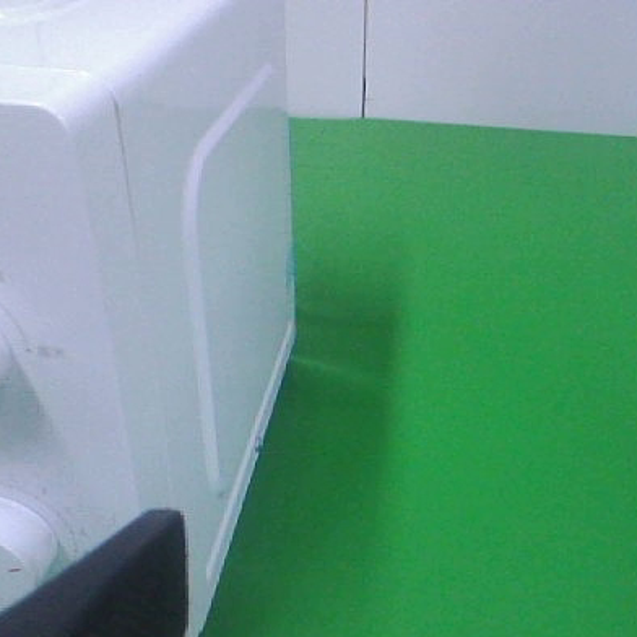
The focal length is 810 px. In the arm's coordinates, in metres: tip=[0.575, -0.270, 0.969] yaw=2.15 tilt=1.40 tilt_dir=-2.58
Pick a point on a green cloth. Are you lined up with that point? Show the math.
Green cloth: at (548, 364)
Going straight down, the gripper lands: below the picture
Offset right in the picture ≈ 0.109 m
Offset up in the picture ≈ 0.391 m
Picture right, in the arm's axes = (cos(yaw), sin(yaw)) = (cos(2.15), sin(2.15)) = (-0.547, 0.837)
Picture up, in the arm's axes = (-sin(yaw), cos(yaw)) = (-0.837, -0.547)
Move = offset right · picture right + offset up · picture up = 0.109 · (-0.547, 0.837) + 0.391 · (-0.837, -0.547) = (-0.387, -0.123) m
New position = tip + move = (0.575, -0.270) + (-0.387, -0.123) = (0.188, -0.393) m
Distance to move = √((-0.387)² + (-0.123)²) = 0.406 m
Lined up (within 0.02 m)? 0.406 ≥ 0.02, so no
